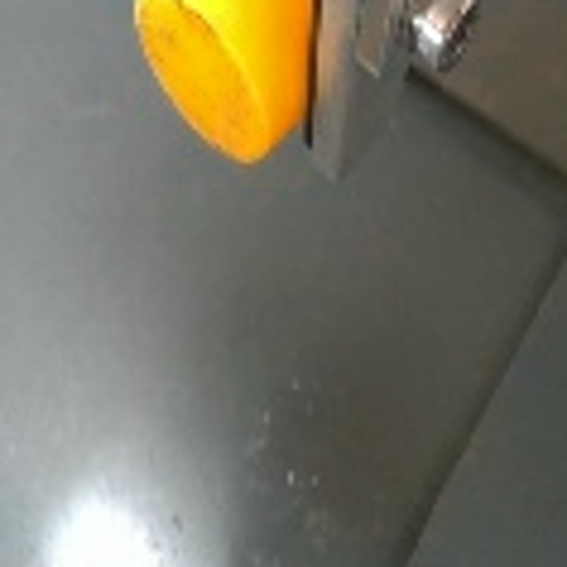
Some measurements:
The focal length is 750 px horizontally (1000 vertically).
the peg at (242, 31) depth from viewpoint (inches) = 4.8
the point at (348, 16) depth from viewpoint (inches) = 4.3
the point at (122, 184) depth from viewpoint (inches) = 11.3
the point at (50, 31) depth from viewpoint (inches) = 12.6
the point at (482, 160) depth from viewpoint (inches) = 11.6
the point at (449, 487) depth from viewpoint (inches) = 9.2
